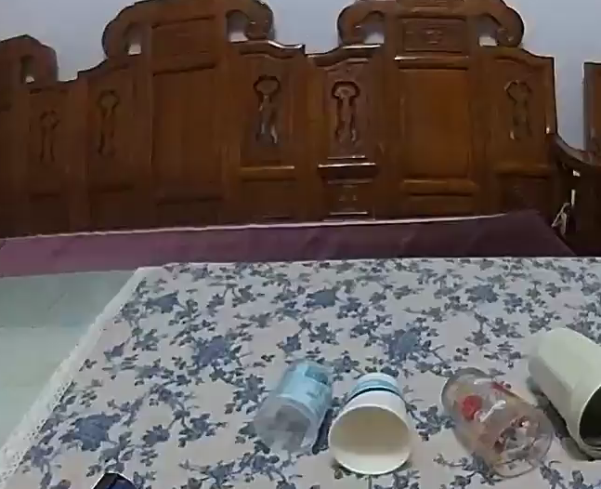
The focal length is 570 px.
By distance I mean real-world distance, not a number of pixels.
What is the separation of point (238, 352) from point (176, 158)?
3.487 feet

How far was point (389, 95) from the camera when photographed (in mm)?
1551

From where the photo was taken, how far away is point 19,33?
166.5 cm

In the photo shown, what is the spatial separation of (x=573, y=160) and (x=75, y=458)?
1261 mm

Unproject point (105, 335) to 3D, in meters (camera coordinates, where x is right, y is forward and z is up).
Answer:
(-0.272, 0.752, -0.119)

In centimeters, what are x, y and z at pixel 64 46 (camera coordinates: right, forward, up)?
(-77.1, 166.3, 64.9)

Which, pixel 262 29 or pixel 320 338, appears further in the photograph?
pixel 262 29

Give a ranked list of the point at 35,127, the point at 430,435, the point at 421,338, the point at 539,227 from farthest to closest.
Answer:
the point at 35,127 > the point at 539,227 > the point at 421,338 > the point at 430,435

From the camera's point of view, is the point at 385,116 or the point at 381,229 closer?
the point at 381,229

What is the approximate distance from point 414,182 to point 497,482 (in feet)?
3.902

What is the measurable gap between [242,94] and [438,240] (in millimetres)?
701

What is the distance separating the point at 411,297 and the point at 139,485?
1.565 feet

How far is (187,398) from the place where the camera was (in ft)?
1.959

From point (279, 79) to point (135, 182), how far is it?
516mm

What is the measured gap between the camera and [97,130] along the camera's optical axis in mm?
1657

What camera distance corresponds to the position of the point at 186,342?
2.342 feet

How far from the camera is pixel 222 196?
5.321 feet

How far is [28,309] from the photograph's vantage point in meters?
0.867

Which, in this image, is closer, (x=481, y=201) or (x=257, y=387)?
(x=257, y=387)

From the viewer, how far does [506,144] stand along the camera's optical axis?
1516 millimetres

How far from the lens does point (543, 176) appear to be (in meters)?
1.507

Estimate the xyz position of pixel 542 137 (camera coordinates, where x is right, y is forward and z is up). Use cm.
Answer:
(67.7, 150.1, 32.0)

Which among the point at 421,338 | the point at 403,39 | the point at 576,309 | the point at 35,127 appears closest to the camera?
the point at 421,338
